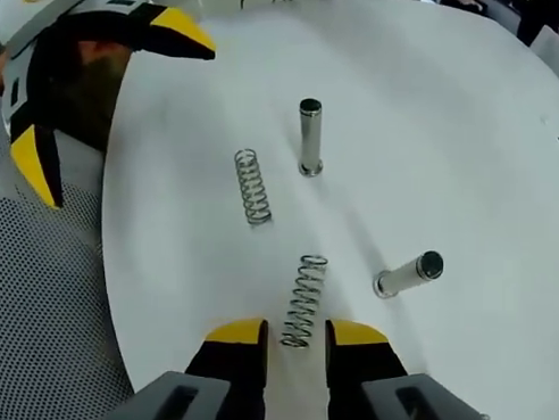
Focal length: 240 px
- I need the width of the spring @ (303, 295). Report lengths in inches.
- 0.7 in
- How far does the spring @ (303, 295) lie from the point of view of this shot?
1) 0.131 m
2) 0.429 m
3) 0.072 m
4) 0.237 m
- 1
